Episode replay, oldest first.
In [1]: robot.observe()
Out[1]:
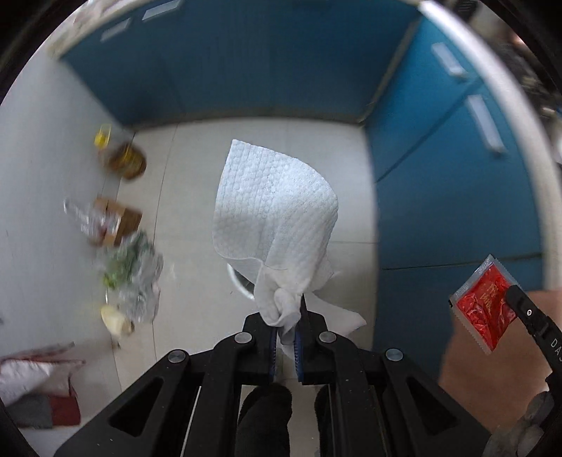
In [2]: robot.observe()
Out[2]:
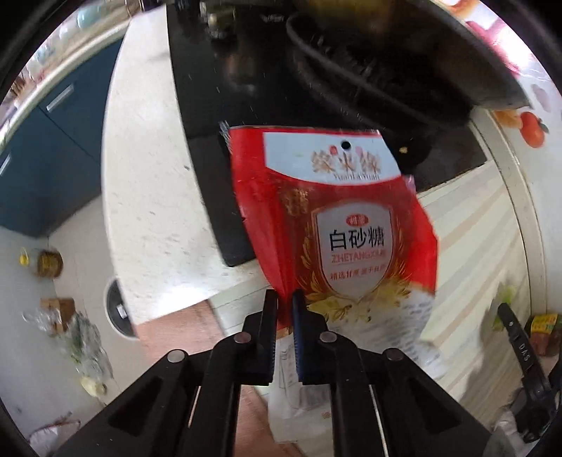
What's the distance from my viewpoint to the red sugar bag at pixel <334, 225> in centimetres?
Approx. 13.2 centimeters.
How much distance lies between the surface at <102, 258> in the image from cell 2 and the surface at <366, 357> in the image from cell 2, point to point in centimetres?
Approx. 121.8 centimeters.
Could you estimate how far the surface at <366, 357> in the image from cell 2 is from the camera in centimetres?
Approx. 6.8 centimeters.
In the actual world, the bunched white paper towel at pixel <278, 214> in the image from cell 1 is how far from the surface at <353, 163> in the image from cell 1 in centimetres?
Approx. 90.8 centimeters.
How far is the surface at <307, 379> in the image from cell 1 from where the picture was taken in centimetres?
Approx. 6.5 centimeters.
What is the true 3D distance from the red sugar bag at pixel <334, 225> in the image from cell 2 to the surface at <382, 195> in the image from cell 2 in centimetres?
Approx. 4.5 centimeters.
